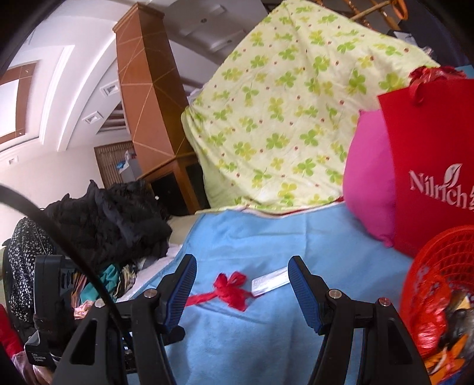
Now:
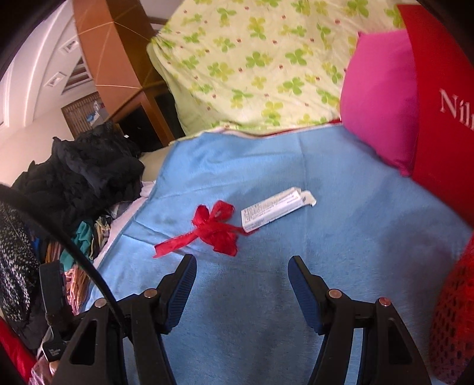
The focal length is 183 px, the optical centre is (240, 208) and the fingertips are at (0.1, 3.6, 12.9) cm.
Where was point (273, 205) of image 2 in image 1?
[277, 277]
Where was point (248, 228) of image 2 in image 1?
[256, 293]
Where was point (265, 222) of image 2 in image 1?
[269, 289]
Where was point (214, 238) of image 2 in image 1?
[230, 298]
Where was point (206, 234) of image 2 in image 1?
[223, 294]
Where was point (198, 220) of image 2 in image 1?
[218, 284]
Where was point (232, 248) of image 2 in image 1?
[242, 306]
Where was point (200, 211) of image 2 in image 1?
[220, 278]
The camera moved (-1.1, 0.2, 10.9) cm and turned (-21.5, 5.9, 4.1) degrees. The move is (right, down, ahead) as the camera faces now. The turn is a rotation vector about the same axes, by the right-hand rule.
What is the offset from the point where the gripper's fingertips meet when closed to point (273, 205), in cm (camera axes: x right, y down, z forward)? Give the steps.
In image 1: (277, 277)
Lens distortion: too large to triangulate
Depth by eye ≈ 28.5 cm
Right of the camera ≈ 5.3 cm
Down from the camera ≈ -0.4 cm
From the fingertips = (right, down, depth) - fingertips = (5.3, -0.4, 28.5) - (0.1, 3.6, 12.9) = (5.2, -4.0, 15.6) cm
Would closing now pinch that exact spot? no
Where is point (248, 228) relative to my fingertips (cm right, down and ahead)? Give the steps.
In image 1: (256, 293)
Lens distortion: too large to triangulate
Depth by eye ≈ 29.2 cm
Right of the camera = (x - centre x) * depth / focal length = (248 - 240) * 29.2 / 183 = 1.3 cm
Down from the camera = (y - centre y) * depth / focal length = (228 - 208) * 29.2 / 183 = 3.2 cm
From the fingertips = (right, down, depth) - fingertips = (1.3, 3.2, 29.2) - (0.1, 3.6, 12.9) = (1.2, -0.4, 16.3) cm
Would closing now pinch that exact spot? no
